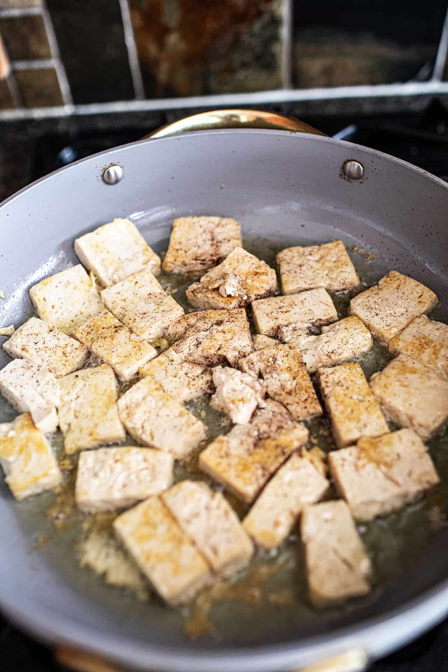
How far from the cubed tofu seen at (382,472) is the spot at (392,456) in m?
Answer: About 0.009 metres.
Compute the depth of the cubed tofu seen at (382,472) in camera coordinates. I need it in m.
Answer: About 0.308 metres.
whats closer to the camera the spot at (320,569) or the spot at (364,198)
Answer: The spot at (320,569).
If you stretched a string from the spot at (364,198) straight to the spot at (308,322), how long would it be in m?
Answer: About 0.083 metres.
What's the camera's distance to the spot at (308,322) in m?
Answer: About 0.370 metres.
Where along the depth axis is the spot at (392,456), counting from the camera in m?
Answer: About 0.312 metres.
